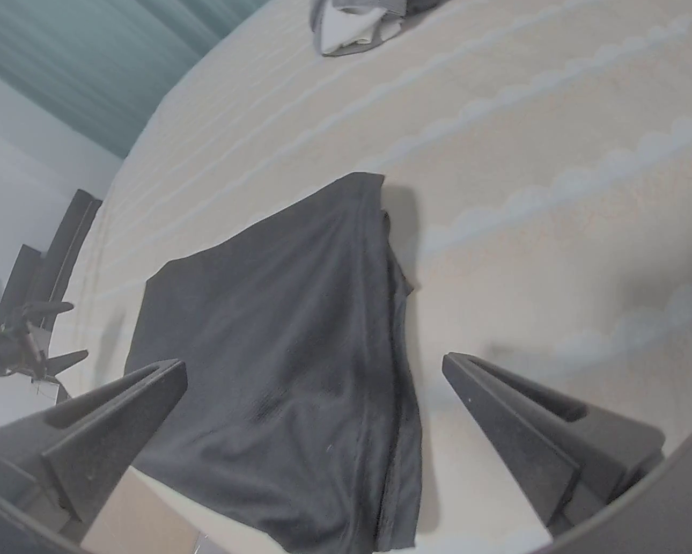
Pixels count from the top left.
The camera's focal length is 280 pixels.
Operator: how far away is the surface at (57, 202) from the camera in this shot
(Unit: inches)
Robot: That's 58.7 in.
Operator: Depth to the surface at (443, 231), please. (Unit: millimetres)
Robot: Close to 152 mm.
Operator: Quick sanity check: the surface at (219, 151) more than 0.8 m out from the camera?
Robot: no
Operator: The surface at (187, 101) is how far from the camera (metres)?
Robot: 0.658 m or so.
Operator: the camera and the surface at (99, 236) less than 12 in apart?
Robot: no
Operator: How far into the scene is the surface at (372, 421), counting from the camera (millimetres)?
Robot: 131 mm, roughly.
